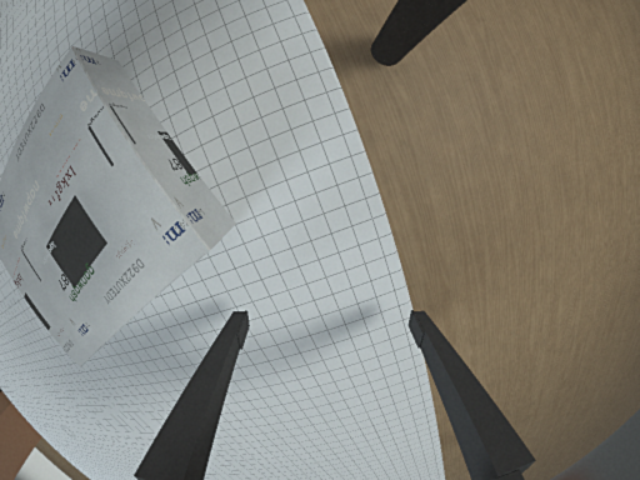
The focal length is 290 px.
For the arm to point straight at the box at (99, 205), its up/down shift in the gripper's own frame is 8.0 cm up.
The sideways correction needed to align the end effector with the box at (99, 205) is 12.6 cm to the left.
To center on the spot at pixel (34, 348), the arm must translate left.
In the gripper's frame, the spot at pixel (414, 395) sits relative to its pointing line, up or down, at 11.4 cm down.
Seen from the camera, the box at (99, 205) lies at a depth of 12.2 cm.
